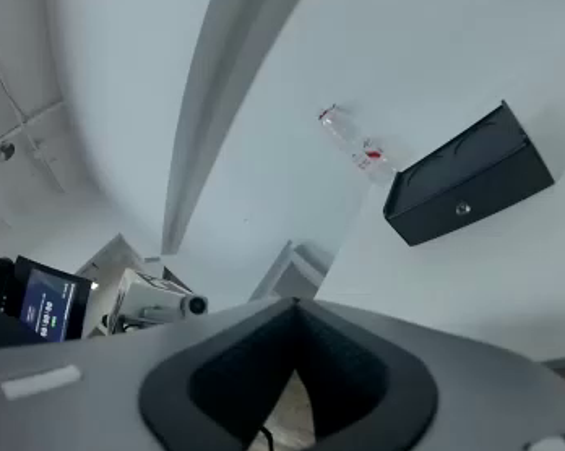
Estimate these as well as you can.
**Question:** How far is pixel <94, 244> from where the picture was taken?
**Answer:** In camera coordinates, pixel <94, 244> has a depth of 2955 mm.

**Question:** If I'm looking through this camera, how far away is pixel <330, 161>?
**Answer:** Pixel <330, 161> has a depth from the camera of 825 mm.

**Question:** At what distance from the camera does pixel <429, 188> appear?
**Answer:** The range from the camera to pixel <429, 188> is 333 mm.

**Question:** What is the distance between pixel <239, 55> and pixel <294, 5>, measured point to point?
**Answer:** From pixel <239, 55> to pixel <294, 5> it is 268 mm.

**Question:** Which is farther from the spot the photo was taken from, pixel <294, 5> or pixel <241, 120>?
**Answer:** Between pixel <294, 5> and pixel <241, 120>, the greater distance from the camera belongs to pixel <241, 120>.

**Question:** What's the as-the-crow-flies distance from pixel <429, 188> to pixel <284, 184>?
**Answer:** From pixel <429, 188> to pixel <284, 184> it is 738 mm.

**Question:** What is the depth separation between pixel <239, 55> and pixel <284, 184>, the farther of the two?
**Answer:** Pixel <284, 184> sits deeper in the scene than pixel <239, 55>, by 332 mm.

